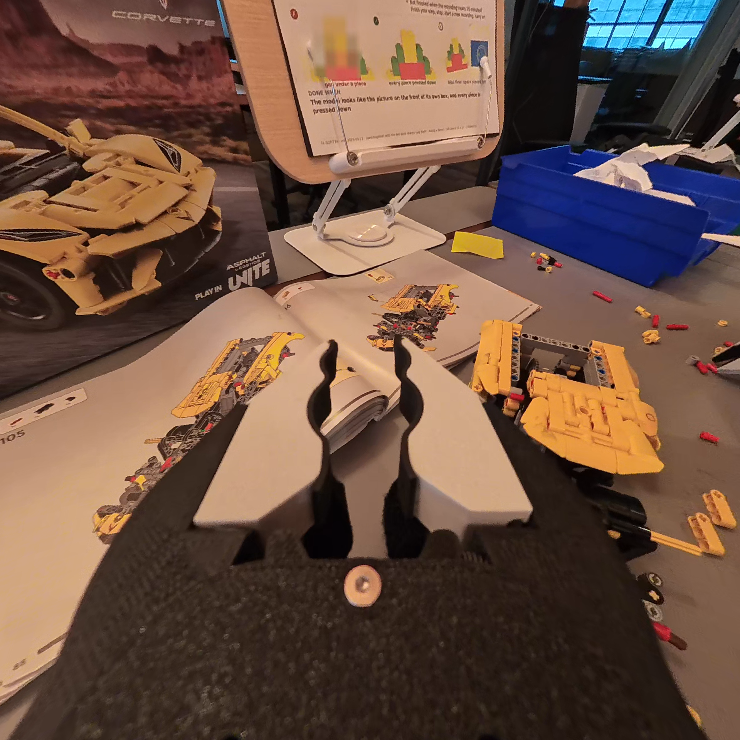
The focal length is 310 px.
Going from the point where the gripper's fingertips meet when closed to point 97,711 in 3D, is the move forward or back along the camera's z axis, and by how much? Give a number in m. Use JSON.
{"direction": "back", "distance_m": 0.115}

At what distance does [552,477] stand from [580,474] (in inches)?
5.78

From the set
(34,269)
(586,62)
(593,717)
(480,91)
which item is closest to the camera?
(593,717)

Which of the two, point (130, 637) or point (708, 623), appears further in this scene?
point (708, 623)

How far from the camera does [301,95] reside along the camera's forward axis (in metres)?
0.282

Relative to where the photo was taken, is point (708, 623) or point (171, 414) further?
point (171, 414)

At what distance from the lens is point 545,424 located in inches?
6.87

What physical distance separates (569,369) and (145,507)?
30.3cm

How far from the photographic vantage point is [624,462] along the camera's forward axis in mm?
160

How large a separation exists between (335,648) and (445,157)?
46.5cm

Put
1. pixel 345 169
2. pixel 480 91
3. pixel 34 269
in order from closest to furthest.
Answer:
pixel 34 269
pixel 345 169
pixel 480 91

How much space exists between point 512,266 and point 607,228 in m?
0.126

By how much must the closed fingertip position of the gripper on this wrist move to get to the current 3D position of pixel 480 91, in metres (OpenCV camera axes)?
(0.136, -0.331, 0.232)

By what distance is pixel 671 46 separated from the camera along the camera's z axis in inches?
171.19

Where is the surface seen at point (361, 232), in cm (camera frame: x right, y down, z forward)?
(-1.3, -21.8, 49.1)

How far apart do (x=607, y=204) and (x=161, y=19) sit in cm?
49.7

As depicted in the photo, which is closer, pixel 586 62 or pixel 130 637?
pixel 130 637

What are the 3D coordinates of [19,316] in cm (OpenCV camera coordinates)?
(-26.4, -4.1, 23.4)

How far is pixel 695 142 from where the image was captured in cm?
208.3

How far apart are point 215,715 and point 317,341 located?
9.62 inches

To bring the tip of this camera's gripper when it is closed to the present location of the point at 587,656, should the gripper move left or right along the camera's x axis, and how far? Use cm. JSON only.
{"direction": "right", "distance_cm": 3.0}

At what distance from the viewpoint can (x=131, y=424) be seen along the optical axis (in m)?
0.237

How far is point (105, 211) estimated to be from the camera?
242mm

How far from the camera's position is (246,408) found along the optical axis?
92mm

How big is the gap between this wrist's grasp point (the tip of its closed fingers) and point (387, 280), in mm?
277

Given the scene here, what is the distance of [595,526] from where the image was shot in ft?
0.204

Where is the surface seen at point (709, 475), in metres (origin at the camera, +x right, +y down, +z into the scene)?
(0.250, 0.078, 0.229)
